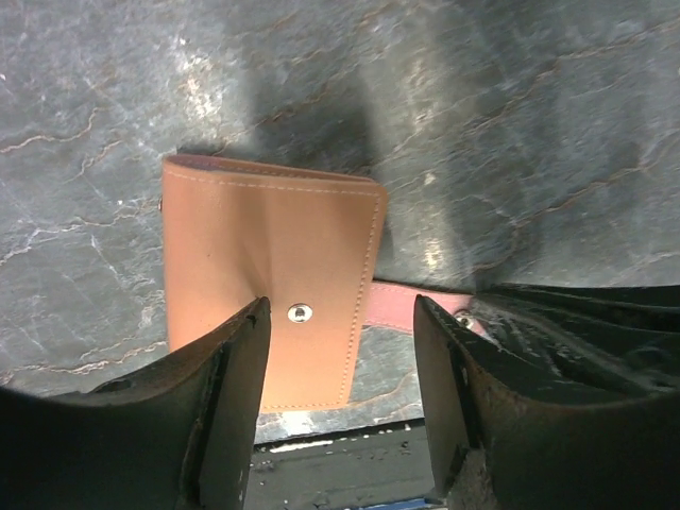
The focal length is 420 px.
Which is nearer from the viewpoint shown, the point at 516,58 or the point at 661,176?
the point at 516,58

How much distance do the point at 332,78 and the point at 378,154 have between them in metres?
0.03

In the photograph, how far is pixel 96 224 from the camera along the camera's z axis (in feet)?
0.51

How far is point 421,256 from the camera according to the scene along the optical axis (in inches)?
6.72

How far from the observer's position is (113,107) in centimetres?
13.8

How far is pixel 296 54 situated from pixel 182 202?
0.199 ft

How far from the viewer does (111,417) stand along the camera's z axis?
51 millimetres

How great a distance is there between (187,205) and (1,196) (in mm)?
73

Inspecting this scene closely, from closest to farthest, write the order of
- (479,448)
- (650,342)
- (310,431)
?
(479,448) < (650,342) < (310,431)

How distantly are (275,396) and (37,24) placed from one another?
5.94 inches

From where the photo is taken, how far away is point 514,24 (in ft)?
0.45

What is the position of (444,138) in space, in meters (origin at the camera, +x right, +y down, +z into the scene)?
(0.036, -0.042, 0.150)

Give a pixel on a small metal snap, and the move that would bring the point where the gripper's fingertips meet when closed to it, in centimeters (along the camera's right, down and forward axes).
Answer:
(300, 312), offset (-1.5, 0.2, 0.7)

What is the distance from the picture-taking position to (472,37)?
13.6cm

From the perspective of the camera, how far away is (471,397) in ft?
0.27

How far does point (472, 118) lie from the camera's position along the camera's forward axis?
0.15 meters

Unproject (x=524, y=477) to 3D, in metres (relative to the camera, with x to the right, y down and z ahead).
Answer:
(0.026, 0.033, 0.061)
